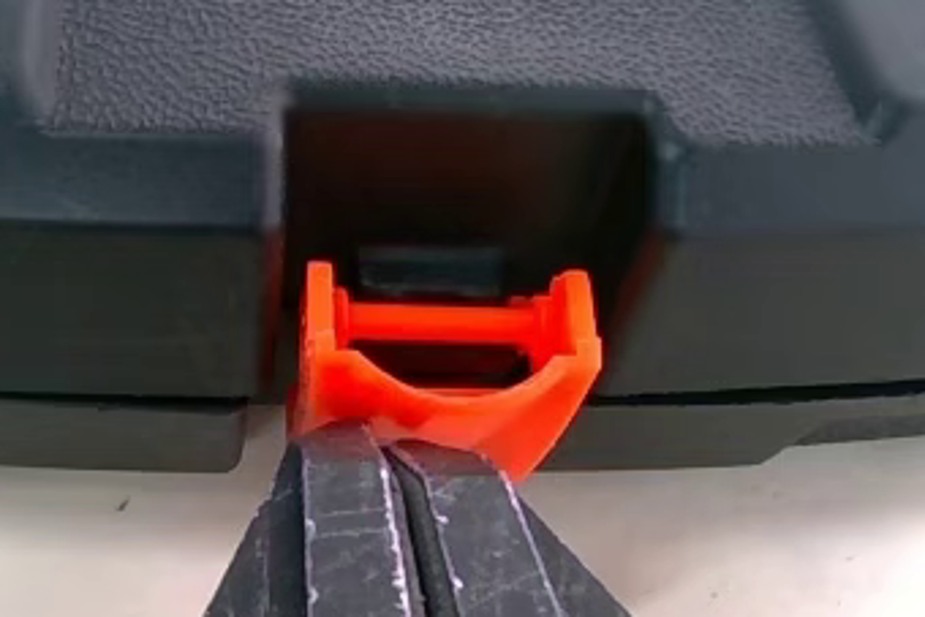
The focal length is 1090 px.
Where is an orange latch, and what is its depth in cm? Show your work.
Location: (518, 422)
Endpoints: (301, 365), (598, 375)
Apparent span = √((598 − 301)² + (375 − 365)²) = 297 px
Real span ≈ 2.7 cm
Depth = focal length × real span / apparent span = 1090 × 2.7 / 297 = 9.9 cm
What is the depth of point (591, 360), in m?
0.101
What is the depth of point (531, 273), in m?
0.108
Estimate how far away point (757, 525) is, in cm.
15.1
